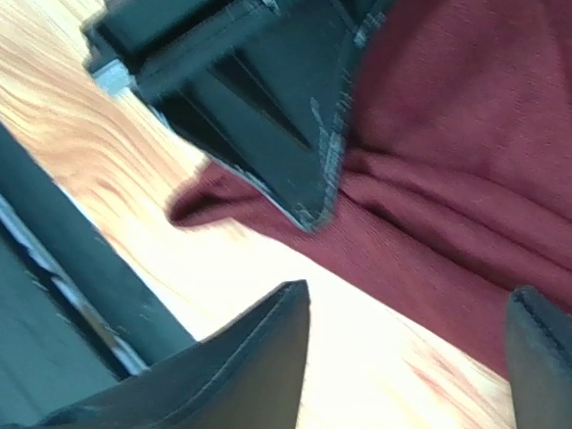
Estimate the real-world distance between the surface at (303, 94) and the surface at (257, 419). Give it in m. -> Straight line: 0.121 m.
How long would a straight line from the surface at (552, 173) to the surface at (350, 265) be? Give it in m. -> I'd say 0.081 m.
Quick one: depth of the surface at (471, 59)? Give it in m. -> About 0.222 m.
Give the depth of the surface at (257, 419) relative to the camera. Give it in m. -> The surface at (257, 419) sits about 0.098 m away.
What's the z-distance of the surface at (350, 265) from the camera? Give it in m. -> I'd estimate 0.237 m.
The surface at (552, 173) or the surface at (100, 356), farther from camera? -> The surface at (100, 356) is farther.
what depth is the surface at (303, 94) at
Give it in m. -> About 0.198 m.
